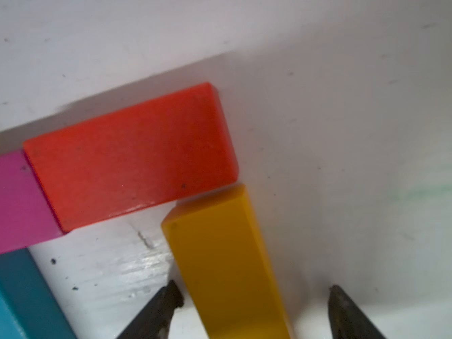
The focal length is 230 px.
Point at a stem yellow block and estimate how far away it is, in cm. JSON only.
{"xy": [211, 231], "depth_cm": 7.3}
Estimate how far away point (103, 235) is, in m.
0.090
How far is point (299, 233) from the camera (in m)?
0.089
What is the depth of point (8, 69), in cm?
7.4
